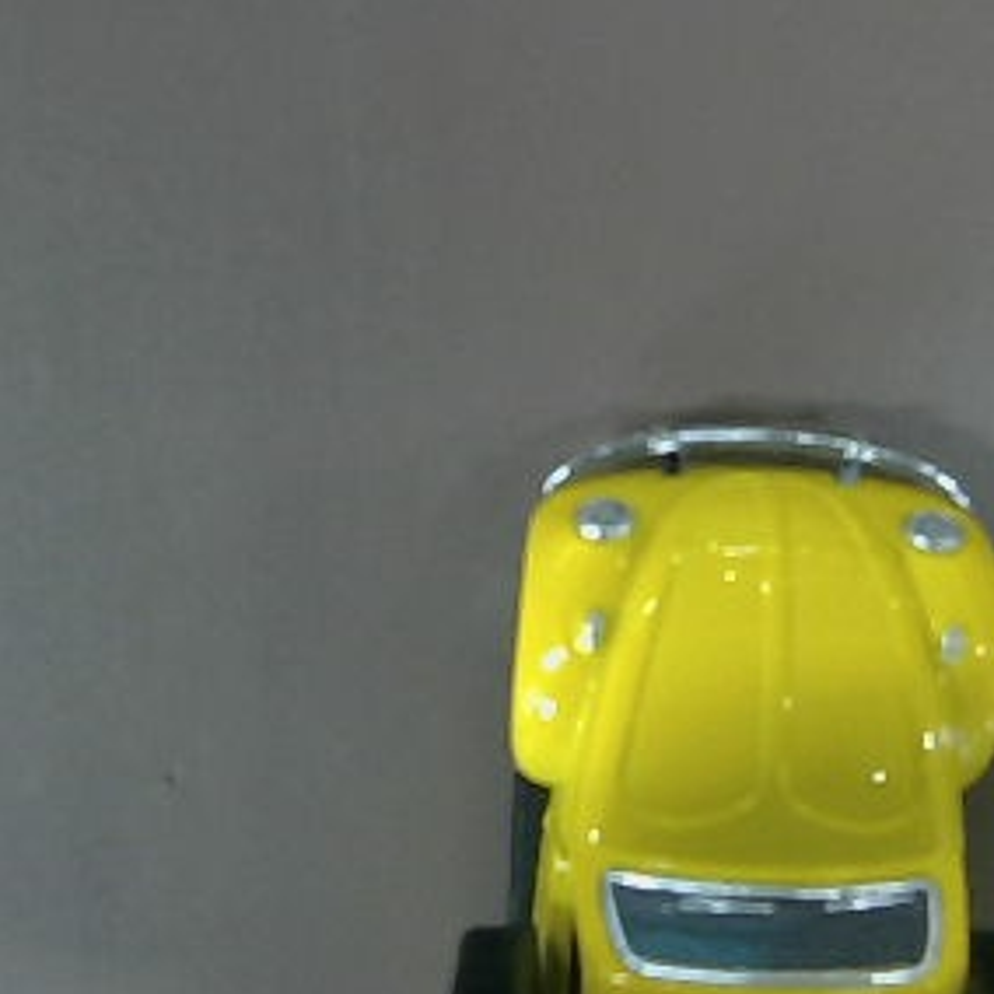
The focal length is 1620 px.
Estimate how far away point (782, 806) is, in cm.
14.3
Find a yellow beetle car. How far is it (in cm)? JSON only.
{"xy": [764, 614], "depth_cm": 14.9}
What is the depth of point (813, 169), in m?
0.17
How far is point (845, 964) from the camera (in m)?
0.14
